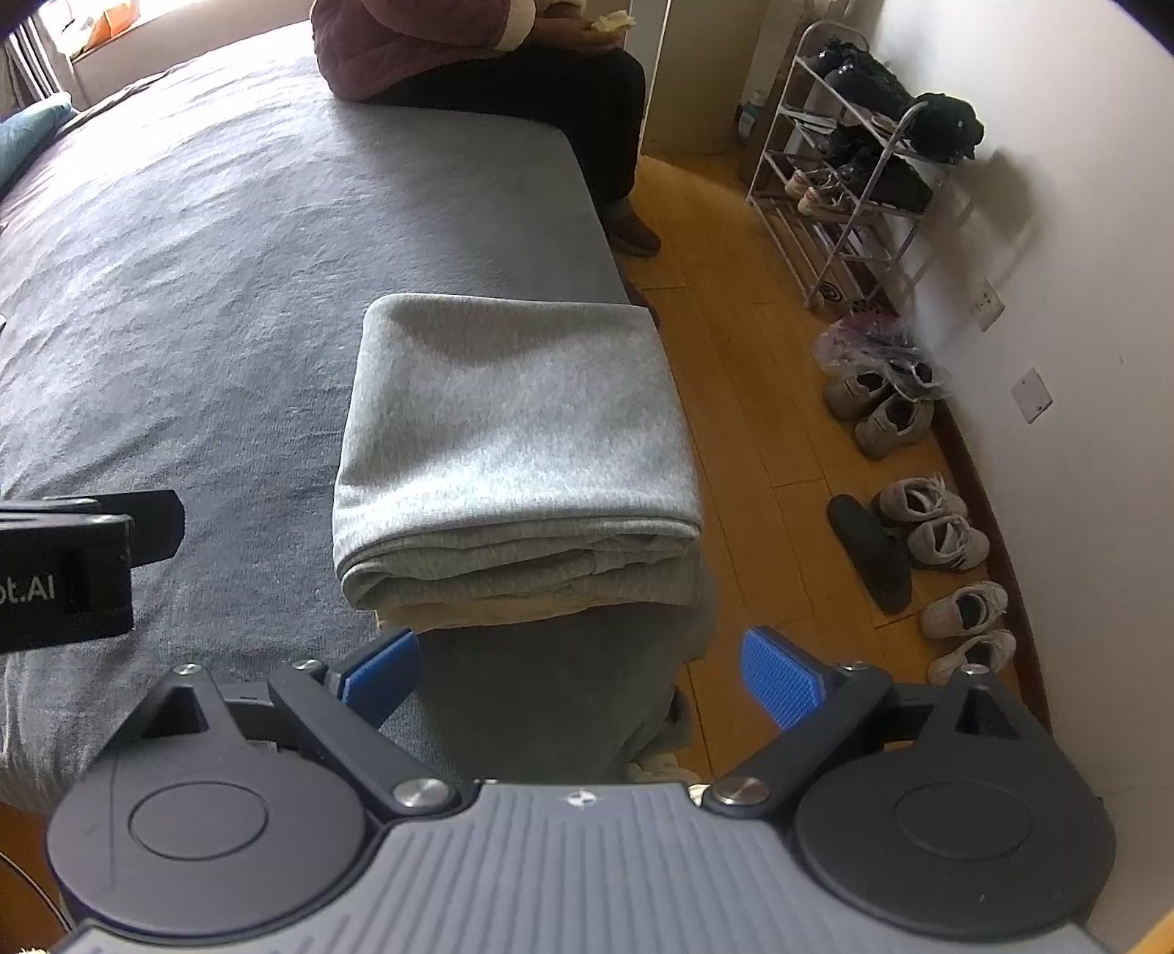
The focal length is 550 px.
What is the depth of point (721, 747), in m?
0.812
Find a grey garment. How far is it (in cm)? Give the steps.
Location: (519, 455)
Edges: (341, 458), (690, 443)
Size in pixels = √((690 - 341)² + (458 - 443)²) = 349 px
True size ≈ 24.2 cm
Depth = focal length · true size / size in pixels = 550 · 24.2 / 349 = 38.1 cm
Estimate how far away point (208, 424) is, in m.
0.408
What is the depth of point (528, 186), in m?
0.595
